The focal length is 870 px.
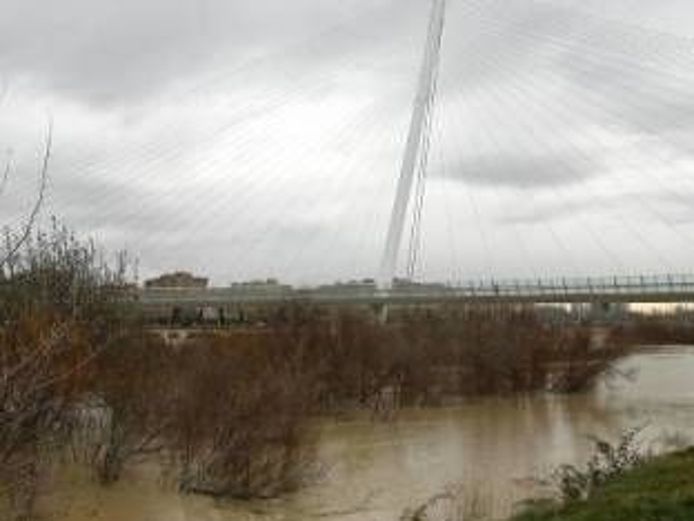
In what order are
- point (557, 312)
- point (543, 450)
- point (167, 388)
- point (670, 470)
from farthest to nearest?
point (557, 312)
point (543, 450)
point (167, 388)
point (670, 470)

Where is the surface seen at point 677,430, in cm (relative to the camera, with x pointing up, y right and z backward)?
(-409, 780, -2187)

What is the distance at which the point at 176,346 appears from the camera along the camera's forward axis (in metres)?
20.1

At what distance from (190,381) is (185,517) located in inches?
157

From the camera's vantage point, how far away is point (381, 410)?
24576 mm

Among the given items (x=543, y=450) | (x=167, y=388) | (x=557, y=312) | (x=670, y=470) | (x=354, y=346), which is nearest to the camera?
(x=670, y=470)

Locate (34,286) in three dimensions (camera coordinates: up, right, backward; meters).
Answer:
(-0.45, -5.43, -14.68)

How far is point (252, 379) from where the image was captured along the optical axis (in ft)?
55.6

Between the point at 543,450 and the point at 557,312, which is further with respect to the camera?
the point at 557,312

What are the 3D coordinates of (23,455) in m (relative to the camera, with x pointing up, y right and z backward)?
(-2.30, -3.81, -9.87)

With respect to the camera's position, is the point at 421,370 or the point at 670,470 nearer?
the point at 670,470

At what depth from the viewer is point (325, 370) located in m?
25.1

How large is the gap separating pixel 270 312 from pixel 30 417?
89.9ft

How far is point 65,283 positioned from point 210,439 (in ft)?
13.8

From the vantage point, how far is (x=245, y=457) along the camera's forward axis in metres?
12.8

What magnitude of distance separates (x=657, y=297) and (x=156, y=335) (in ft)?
107

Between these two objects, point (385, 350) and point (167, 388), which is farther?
point (385, 350)

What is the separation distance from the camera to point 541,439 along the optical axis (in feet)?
66.5

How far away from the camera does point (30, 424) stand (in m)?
8.60

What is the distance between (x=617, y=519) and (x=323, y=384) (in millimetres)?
16602

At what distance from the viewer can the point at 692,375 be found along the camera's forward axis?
4391 cm

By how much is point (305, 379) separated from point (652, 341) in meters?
68.3

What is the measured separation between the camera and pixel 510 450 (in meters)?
18.3
